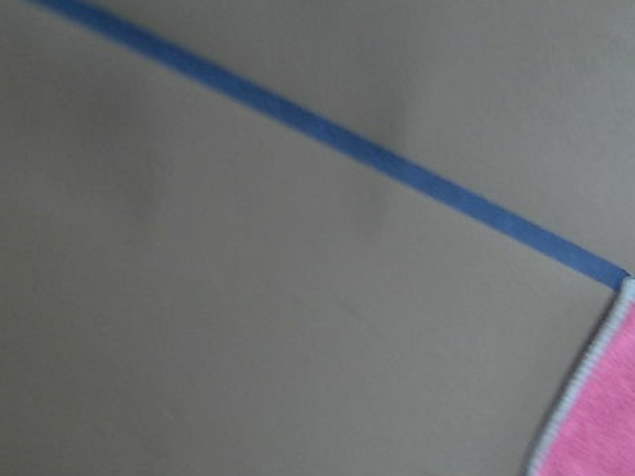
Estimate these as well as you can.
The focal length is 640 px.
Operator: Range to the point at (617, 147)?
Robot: 27.6 centimeters
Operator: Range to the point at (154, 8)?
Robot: 27.2 centimeters
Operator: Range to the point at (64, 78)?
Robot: 27.3 centimeters
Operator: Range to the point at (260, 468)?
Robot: 28.4 centimeters
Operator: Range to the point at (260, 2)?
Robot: 27.2 centimeters
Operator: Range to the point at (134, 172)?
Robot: 27.6 centimeters
